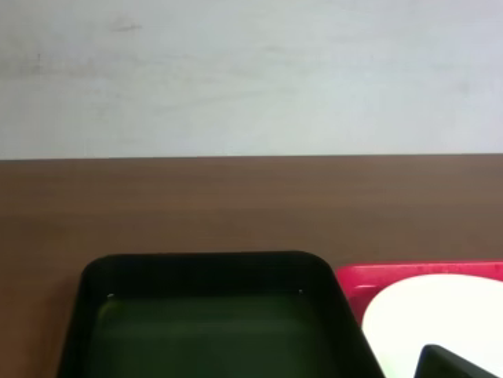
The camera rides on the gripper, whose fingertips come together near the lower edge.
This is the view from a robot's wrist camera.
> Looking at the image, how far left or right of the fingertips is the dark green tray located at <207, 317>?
right 7 mm
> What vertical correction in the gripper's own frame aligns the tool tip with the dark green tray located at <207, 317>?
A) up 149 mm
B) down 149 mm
B
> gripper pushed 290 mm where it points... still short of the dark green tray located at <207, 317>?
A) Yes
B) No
B
